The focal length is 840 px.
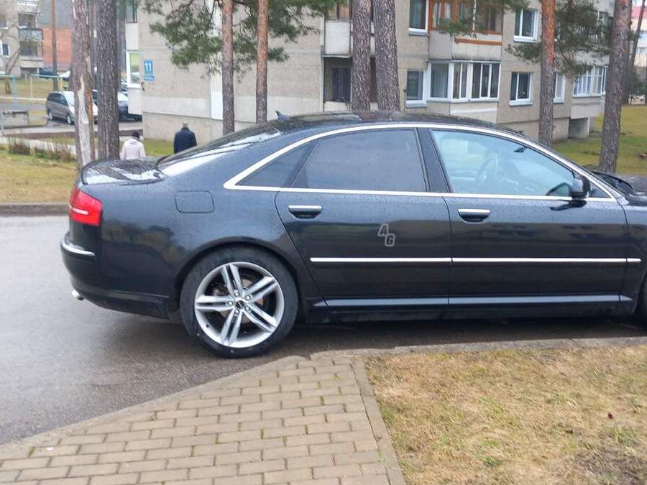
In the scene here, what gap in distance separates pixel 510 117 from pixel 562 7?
15.8 meters

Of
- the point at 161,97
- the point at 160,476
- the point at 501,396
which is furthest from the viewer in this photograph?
the point at 161,97

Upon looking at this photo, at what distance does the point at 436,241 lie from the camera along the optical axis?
5.79 meters

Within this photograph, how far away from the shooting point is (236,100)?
33080mm

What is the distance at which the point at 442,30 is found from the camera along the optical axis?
71.7ft

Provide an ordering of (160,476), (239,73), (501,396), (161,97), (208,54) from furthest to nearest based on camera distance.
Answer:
(161,97)
(239,73)
(208,54)
(501,396)
(160,476)

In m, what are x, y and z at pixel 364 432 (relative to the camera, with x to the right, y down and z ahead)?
(0.21, 0.95, 4.23)

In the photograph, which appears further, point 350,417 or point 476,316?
point 476,316

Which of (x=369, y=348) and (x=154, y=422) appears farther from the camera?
(x=369, y=348)

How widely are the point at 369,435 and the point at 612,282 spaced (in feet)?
9.02

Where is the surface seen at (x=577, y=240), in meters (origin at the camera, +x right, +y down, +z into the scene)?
(1.83, -0.01, 5.93)

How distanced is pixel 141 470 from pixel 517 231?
3140 millimetres

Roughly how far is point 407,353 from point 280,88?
27.4 metres

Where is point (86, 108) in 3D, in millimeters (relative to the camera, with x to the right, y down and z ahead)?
(-4476, -2539, 16331)

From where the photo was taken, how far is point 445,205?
5.82 metres

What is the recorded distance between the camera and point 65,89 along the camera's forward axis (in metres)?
61.8

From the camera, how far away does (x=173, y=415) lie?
4.53 meters

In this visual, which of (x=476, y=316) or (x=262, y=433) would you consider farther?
(x=476, y=316)

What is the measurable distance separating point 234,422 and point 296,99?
2806 cm

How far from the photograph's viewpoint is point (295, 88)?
31554 millimetres

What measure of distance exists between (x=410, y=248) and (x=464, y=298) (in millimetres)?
574

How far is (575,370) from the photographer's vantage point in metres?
5.10

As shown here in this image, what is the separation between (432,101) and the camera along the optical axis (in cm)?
3241
